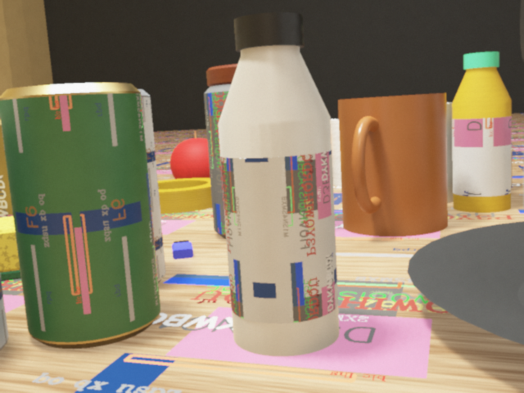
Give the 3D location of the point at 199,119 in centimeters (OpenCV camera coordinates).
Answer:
(-37.5, -45.8, 342.7)

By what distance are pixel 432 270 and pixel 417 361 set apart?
0.074 m

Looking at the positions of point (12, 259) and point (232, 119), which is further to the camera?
point (12, 259)

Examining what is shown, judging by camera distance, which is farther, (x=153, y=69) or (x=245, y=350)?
(x=153, y=69)

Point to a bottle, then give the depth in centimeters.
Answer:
[481,137], 51.1 centimeters

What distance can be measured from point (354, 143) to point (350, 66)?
279.3 centimetres

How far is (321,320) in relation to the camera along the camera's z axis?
0.821ft

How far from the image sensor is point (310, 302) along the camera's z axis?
0.807 feet

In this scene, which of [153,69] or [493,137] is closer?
[493,137]

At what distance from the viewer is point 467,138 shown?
0.518 meters

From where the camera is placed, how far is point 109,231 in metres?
0.263

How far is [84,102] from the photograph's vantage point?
251 mm

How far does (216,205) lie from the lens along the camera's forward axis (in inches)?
18.56

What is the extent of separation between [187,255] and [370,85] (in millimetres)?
2809

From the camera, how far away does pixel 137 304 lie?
0.276 meters

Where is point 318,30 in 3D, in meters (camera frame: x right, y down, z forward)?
(0.310, -0.903, 3.120)

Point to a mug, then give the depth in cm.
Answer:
[394,164], 44.2 cm

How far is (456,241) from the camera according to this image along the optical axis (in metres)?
0.351

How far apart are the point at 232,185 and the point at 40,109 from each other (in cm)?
9.0
